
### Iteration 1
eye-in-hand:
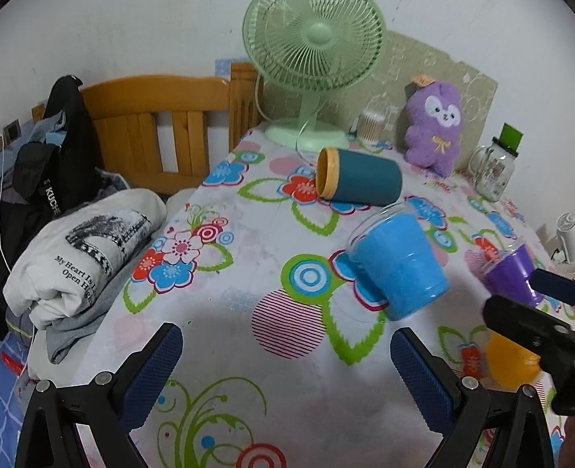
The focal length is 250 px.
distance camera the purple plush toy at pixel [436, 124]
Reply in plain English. The purple plush toy at pixel [436, 124] sits about 16.5 inches away.

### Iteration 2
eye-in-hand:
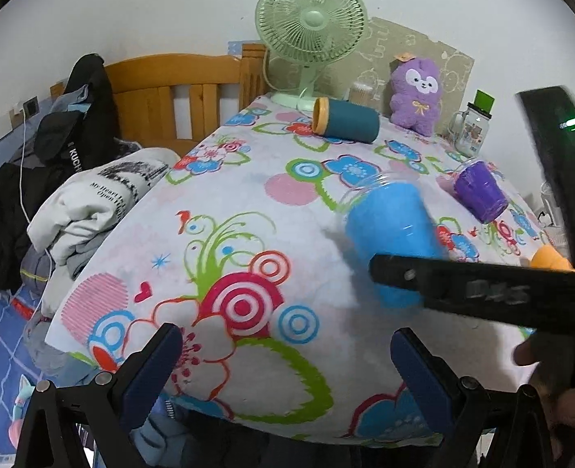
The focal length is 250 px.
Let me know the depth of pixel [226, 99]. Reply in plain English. It's 26.1 inches away.
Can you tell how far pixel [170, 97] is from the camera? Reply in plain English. Close to 25.6 inches.

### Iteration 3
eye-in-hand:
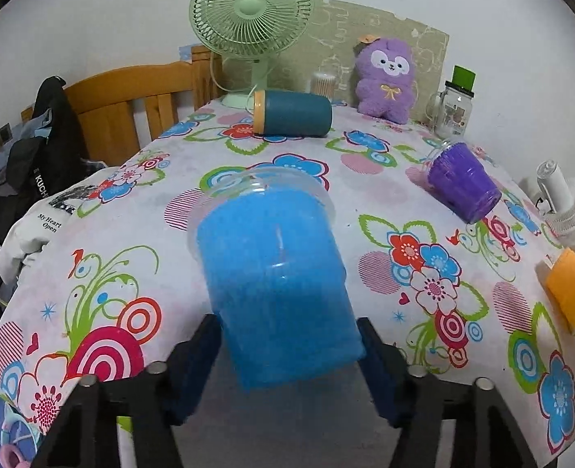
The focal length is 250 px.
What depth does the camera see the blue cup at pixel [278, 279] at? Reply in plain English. Somewhere near 3.5 inches.
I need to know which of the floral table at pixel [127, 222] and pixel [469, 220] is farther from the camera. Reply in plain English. Pixel [469, 220], by depth.
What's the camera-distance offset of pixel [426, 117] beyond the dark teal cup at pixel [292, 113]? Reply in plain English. Around 9.0 inches deeper.

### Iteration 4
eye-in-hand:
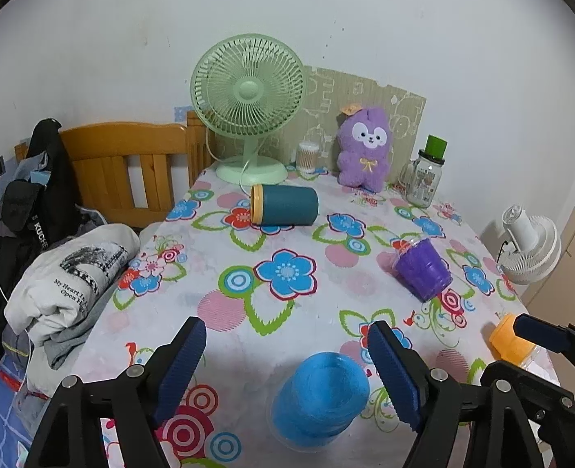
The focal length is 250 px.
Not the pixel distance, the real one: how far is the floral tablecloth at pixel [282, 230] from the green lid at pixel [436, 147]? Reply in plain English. My estimate is 16.9 inches.
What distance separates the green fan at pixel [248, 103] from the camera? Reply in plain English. Roughly 16.1 inches.
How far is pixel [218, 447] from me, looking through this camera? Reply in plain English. That's 5.7 inches.
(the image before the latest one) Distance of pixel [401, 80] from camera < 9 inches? No
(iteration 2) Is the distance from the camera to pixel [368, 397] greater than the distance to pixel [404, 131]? No
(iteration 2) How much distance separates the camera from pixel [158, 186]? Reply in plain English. About 9.7 inches from the camera.
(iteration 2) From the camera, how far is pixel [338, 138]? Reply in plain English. Its depth is about 15.7 inches.
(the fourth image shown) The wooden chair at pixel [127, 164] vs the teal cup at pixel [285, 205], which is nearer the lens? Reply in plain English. The teal cup, by the look of it.
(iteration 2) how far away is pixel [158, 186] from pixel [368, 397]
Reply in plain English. About 10.7 inches.
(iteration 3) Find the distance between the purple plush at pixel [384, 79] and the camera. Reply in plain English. It's 17.3 inches away.
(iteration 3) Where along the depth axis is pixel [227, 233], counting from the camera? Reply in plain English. 3.8 inches.
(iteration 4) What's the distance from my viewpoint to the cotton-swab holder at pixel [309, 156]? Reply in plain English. Roughly 24.9 inches from the viewpoint.
